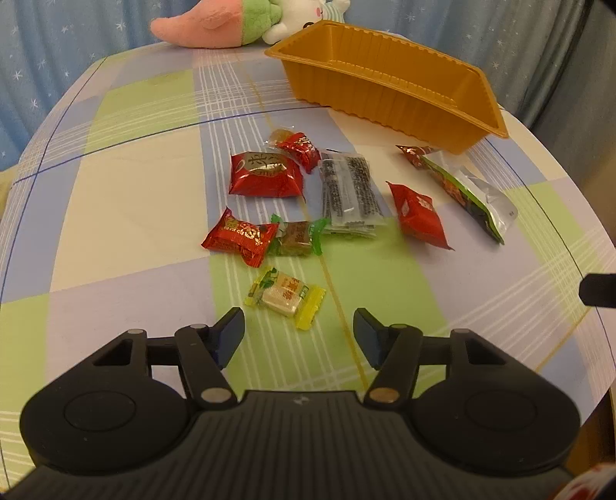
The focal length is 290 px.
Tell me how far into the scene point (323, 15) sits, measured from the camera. 0.417m
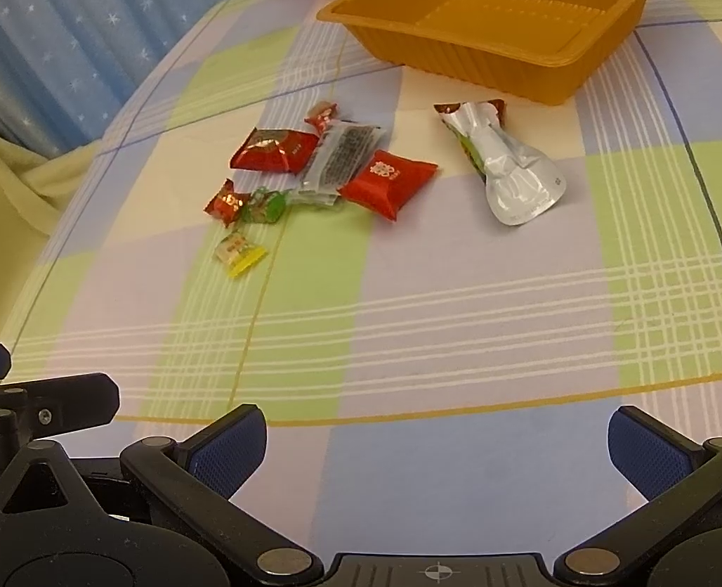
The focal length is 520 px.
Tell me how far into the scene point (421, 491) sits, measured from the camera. 0.239m
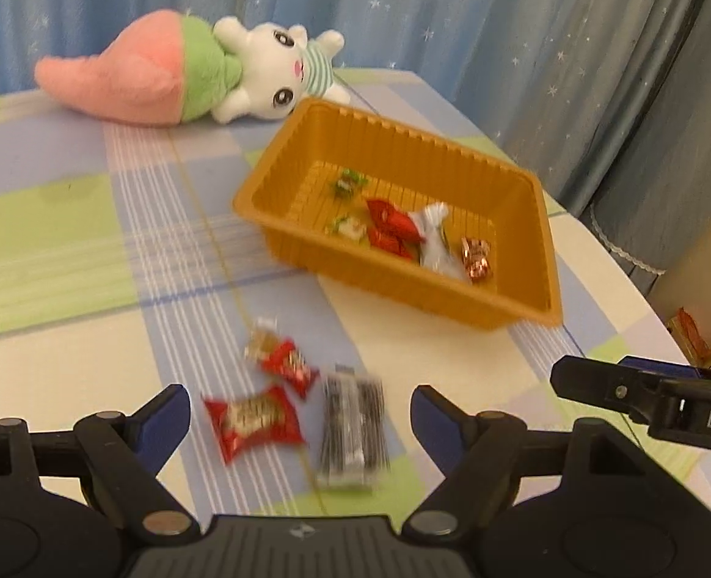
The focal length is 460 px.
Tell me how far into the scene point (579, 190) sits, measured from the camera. 1.388m
